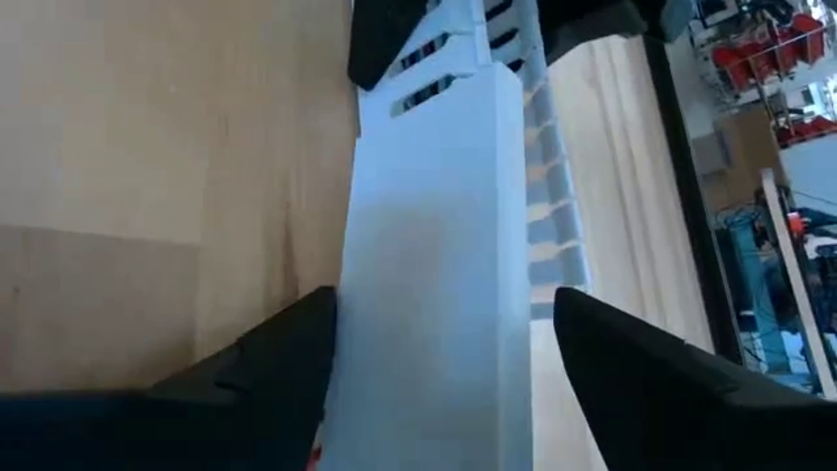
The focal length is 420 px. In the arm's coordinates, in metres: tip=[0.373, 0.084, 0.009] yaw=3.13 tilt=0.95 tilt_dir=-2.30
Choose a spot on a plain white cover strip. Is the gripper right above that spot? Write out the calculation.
Plain white cover strip: pixel (438, 249)
Spot straight below the gripper: (458, 306)
Offset right in the picture ≈ -0.014 m
Offset up in the picture ≈ 0.012 m
Picture right, in the arm's axes = (cos(yaw), sin(yaw)) = (cos(3.13), sin(3.13)) = (-1.000, 0.012)
Picture up, in the arm's axes = (-sin(yaw), cos(yaw)) = (-0.012, -1.000)
Move = offset right × picture right + offset up × picture up = -0.014 × (-1.000, 0.012) + 0.012 × (-0.012, -1.000) = (0.014, -0.012) m
Goal = tip + move = (0.373, 0.084) + (0.014, -0.012) = (0.387, 0.072) m
Distance to move = √(0.014² + (-0.012)²) = 0.018 m
Lined up (within 0.02 m)? 0.018 < 0.02, so yes
